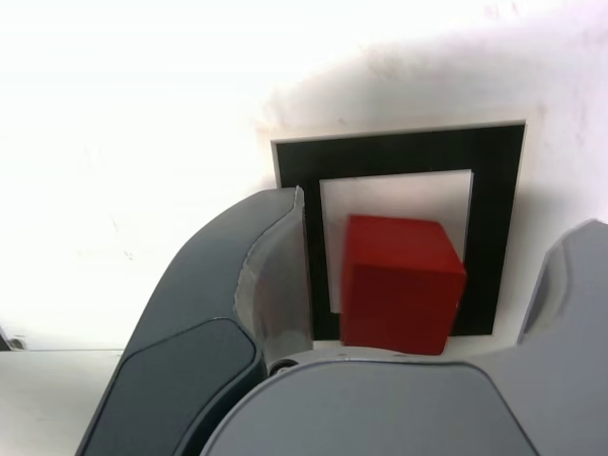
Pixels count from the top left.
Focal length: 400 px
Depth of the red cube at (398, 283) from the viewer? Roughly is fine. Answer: The distance between the lens and the red cube at (398, 283) is 140 millimeters.
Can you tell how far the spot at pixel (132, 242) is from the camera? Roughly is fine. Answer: Measured from the camera, the spot at pixel (132, 242) is 186 millimeters away.
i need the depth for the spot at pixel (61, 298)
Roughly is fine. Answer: Measured from the camera, the spot at pixel (61, 298) is 204 millimeters away.
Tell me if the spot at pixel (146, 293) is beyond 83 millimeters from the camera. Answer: yes
